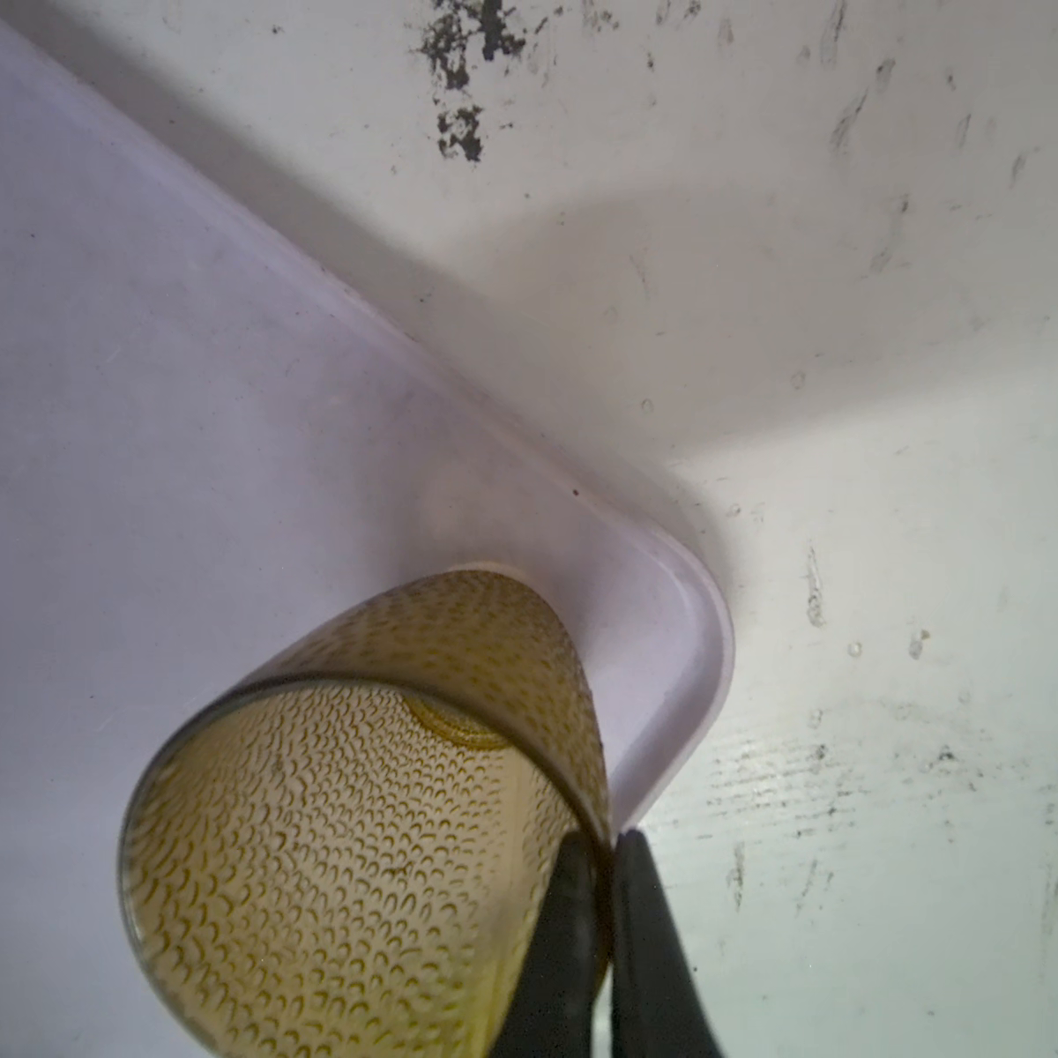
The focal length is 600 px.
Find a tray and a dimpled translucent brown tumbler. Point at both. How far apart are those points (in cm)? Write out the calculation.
Tray: at (109, 450), depth ≈ 15.4 cm
Dimpled translucent brown tumbler: at (351, 817), depth ≈ 12.7 cm
Gap in the image plane ≈ 10.7 cm
Depth gap = 15.4 − 12.7 = 2.7 cm
Straight-line distance = √(gap in the image plane² + depth gap²) = √(10.7² + 2.7²) = 11.0 cm
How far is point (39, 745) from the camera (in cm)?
16.7
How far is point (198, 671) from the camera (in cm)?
16.4
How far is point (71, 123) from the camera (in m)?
0.14
